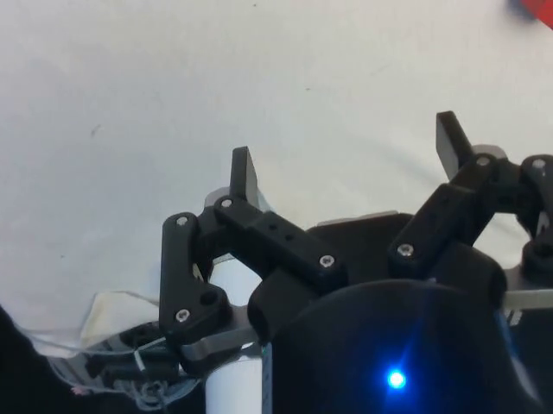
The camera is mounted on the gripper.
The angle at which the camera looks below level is 45°.
